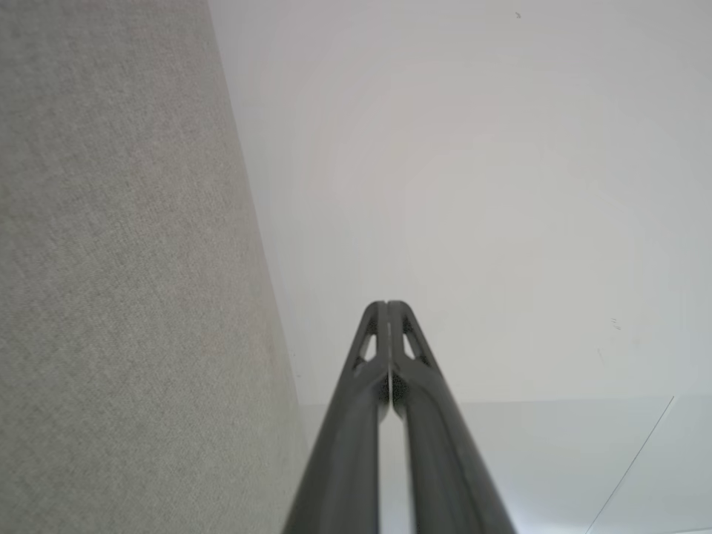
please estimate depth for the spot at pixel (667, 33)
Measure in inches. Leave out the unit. 14.9
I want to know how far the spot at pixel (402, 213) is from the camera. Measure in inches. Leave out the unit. 22.9
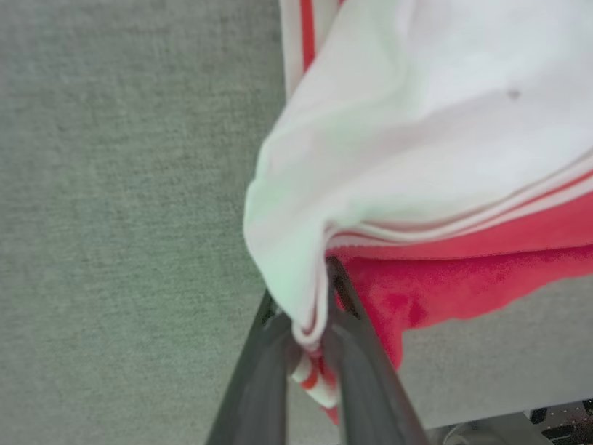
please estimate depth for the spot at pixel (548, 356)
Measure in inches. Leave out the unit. 5.0
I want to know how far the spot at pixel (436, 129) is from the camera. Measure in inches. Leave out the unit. 3.2
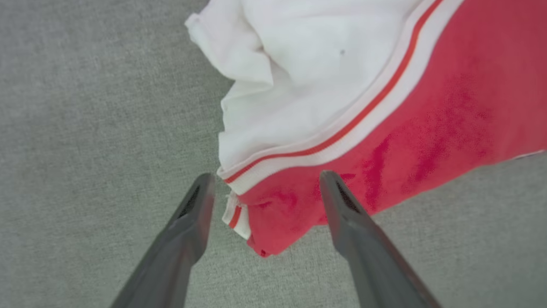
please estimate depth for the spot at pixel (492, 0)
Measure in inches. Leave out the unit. 4.6
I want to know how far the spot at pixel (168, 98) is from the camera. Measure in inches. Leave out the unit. 5.3
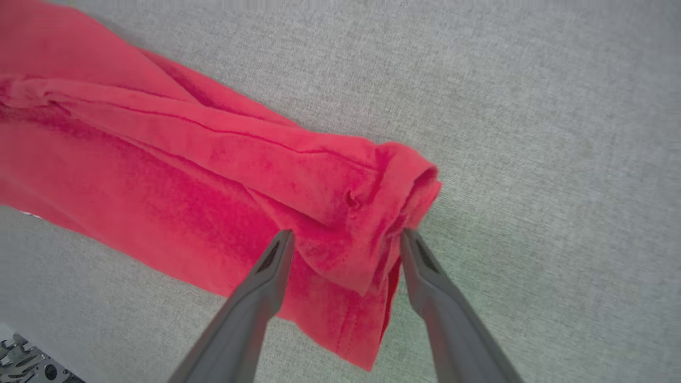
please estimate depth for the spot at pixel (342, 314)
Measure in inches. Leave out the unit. 5.1
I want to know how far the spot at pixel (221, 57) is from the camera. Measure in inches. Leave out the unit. 6.3
